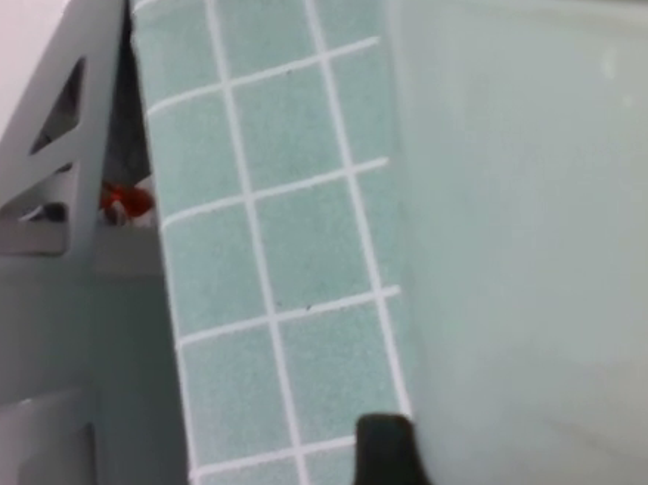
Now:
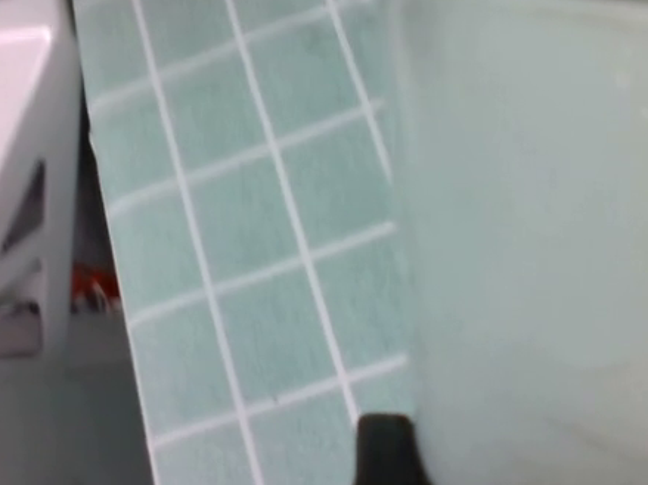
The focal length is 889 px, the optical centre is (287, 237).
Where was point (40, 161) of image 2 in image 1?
[79, 60]
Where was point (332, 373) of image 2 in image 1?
[368, 287]
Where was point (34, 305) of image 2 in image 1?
[63, 208]
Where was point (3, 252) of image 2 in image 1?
[36, 151]
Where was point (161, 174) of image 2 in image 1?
[206, 78]
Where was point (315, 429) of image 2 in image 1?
[345, 339]
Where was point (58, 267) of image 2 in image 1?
[87, 171]
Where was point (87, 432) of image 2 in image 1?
[103, 339]
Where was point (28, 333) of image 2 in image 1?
[55, 234]
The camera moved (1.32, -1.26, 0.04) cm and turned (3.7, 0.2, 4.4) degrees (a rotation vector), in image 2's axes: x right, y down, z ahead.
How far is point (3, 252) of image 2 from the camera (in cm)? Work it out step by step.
In image 1: (36, 151)
Lens distortion: small
Corrected for the turn = (36, 151) rotated by (-3.7, -0.2, -4.4) degrees = (30, 228)
Shift in x = 30 - 3 = 27 px
Pixels from centre = 30 - 287 = -257 px
Depth = (focal length * move right - pixels from centre * move ahead) / shift = (889 * 1.32 - (-257) * 0.04) / 27 = (1173.48 - (-10.28)) / 27 = 1183.76 / 27 = 43.8 cm
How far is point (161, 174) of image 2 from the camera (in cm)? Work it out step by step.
In image 1: (206, 78)
Lens distortion: small
Corrected for the turn = (206, 78) rotated by (-3.7, -0.2, -4.4) degrees = (194, 143)
Shift in x = 194 - 161 = 33 px
Pixels from centre = 194 - 287 = -93 px
Depth = (focal length * move right - pixels from centre * move ahead) / shift = (889 * 1.32 - (-93) * 0.04) / 33 = (1173.48 - (-3.72)) / 33 = 1177.2 / 33 = 35.7 cm
